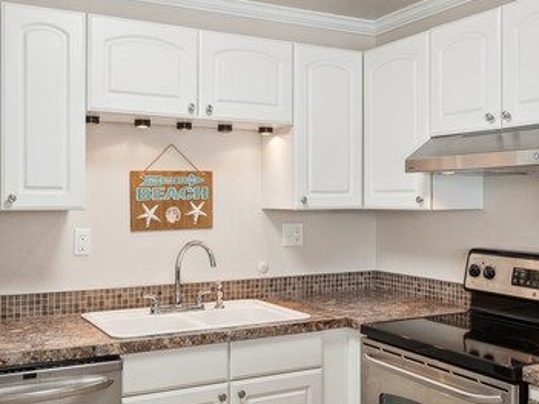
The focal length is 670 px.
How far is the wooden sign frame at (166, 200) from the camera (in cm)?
307.8
